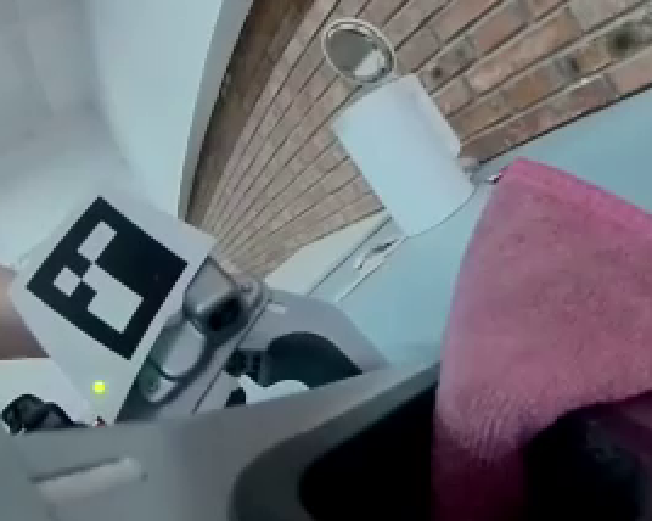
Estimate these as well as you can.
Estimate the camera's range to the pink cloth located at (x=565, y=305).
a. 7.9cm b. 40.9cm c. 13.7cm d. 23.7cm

a

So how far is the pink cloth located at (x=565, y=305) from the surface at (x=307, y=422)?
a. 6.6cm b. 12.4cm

a

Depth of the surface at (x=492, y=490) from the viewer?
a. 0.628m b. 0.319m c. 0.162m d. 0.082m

d

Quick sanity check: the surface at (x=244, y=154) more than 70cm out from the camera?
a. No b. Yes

b

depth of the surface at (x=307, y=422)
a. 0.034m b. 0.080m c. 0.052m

b

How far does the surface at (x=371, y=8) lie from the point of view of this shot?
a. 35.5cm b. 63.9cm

b

